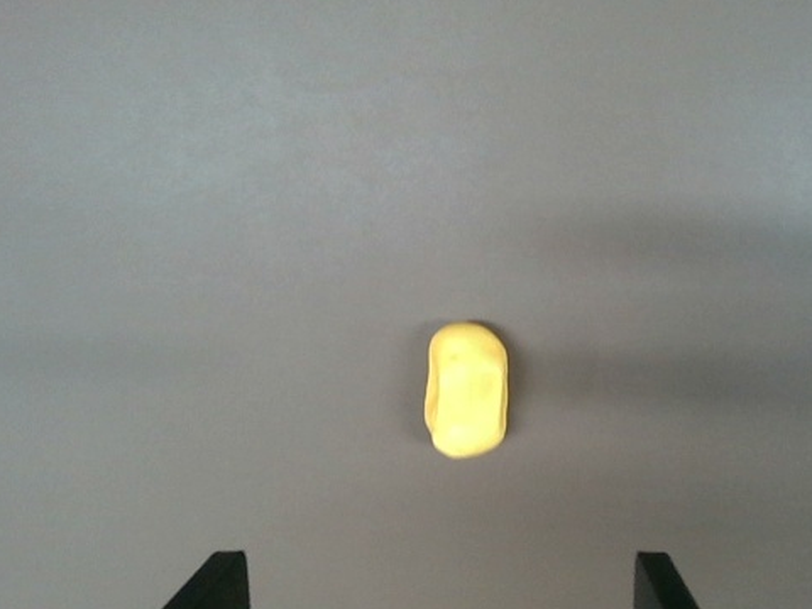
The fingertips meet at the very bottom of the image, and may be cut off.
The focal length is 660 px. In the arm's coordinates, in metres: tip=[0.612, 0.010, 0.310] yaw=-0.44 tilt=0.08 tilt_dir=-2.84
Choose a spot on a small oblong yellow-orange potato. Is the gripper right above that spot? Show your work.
Small oblong yellow-orange potato: at (469, 357)
Spot straight below the gripper: (492, 386)
Gap right in the image: about -0.014 m
Gap up in the image: about 0.019 m
Image right, in the arm's axes = (cos(yaw), sin(yaw)) = (cos(-0.44), sin(-0.44)) = (0.905, -0.426)
Image up, in the arm's axes = (-sin(yaw), cos(yaw)) = (0.426, 0.905)
Move = gap right * image right + gap up * image up = -0.014 * (0.905, -0.426) + 0.019 * (0.426, 0.905) = (-0.005, 0.023) m
New position = tip + move = (0.612, 0.010) + (-0.005, 0.023) = (0.607, 0.033) m
Length of the move = sqrt((-0.005)^2 + 0.023^2) = 0.024 m
Lined up (within 0.02 m)? 0.024 >= 0.02, so no
